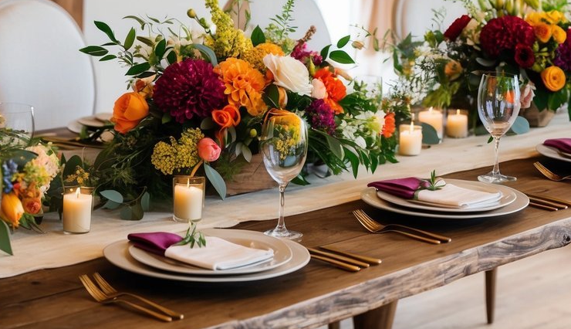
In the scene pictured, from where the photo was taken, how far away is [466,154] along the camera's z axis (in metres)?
2.21

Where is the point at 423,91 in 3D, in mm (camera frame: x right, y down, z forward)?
(306, -163, 2470)

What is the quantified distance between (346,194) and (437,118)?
54 centimetres

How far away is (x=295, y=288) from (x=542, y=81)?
1.29 metres

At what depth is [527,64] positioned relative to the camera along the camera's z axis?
2.41 m

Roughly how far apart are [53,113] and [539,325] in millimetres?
1462

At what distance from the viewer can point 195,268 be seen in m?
1.30

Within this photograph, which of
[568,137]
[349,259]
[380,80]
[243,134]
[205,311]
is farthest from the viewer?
[568,137]

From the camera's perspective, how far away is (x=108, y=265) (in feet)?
4.60

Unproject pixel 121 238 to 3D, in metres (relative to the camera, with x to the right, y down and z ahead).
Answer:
(-0.23, 0.10, 1.53)

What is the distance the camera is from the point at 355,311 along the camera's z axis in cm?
135

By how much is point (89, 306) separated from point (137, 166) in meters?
0.51

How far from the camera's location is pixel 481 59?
8.06ft

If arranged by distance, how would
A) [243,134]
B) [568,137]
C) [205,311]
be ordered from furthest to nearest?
[568,137], [243,134], [205,311]

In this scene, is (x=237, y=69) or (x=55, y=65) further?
(x=55, y=65)

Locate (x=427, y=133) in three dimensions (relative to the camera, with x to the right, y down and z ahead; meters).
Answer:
(0.29, -0.06, 2.24)

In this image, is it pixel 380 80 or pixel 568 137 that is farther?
pixel 568 137

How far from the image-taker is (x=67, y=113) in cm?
267

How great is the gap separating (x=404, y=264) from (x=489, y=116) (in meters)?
0.52

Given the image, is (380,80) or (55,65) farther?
(55,65)

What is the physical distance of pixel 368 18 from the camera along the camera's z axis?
6.16m

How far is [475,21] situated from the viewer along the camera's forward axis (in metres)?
2.48

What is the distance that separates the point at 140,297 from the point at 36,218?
1.36 feet
